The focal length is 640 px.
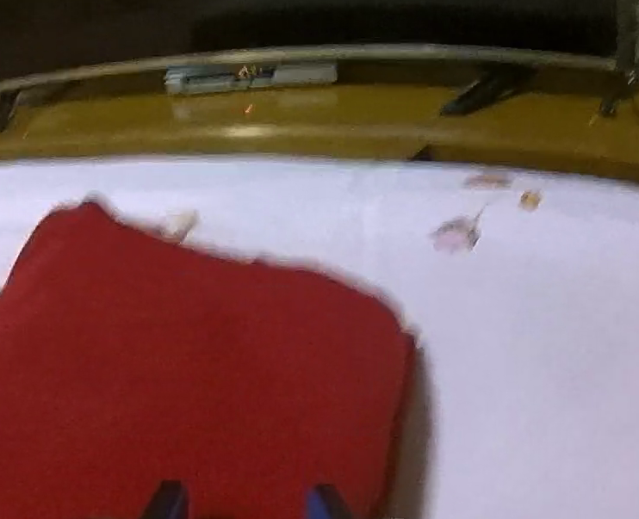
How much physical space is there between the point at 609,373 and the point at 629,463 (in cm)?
5.2

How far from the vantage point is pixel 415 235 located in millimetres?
382

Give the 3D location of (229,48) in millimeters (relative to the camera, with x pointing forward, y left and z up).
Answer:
(931, 129, 323)

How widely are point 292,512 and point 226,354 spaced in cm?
7.5

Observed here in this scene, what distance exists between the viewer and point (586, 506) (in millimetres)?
203

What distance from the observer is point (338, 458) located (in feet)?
0.63

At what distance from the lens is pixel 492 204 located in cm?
40.7

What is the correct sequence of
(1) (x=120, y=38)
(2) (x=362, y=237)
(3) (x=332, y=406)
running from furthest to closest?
(1) (x=120, y=38)
(2) (x=362, y=237)
(3) (x=332, y=406)

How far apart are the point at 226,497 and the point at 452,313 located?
0.556 ft

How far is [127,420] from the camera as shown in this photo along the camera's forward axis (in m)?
0.21

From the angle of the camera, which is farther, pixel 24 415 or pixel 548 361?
pixel 548 361

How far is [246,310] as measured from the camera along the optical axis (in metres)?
0.25

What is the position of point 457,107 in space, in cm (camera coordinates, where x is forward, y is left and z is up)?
(79.6, -17.8, 19.7)

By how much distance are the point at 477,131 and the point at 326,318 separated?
0.56 m

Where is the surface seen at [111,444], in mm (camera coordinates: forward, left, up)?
(200, 69, -61)

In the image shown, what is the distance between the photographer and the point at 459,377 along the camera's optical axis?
0.891 feet

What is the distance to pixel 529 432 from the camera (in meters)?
0.24

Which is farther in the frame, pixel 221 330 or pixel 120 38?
pixel 120 38

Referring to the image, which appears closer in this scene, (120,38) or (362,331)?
(362,331)

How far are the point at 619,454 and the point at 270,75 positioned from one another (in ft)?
2.73

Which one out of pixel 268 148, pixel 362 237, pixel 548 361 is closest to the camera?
pixel 548 361

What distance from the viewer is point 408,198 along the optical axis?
0.42m

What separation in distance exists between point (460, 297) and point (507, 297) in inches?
0.97
